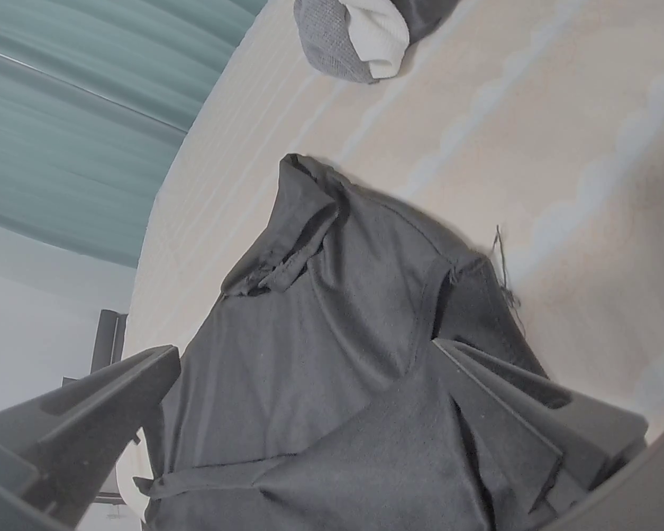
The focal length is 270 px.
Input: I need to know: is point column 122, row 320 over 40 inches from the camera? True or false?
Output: True
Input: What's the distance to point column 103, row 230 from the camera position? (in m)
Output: 1.773 metres
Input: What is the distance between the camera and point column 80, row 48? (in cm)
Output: 74.2 centimetres
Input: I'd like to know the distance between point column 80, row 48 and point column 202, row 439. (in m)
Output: 1.738 metres
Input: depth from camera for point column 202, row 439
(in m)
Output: 0.280 metres
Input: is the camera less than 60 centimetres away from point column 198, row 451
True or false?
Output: True
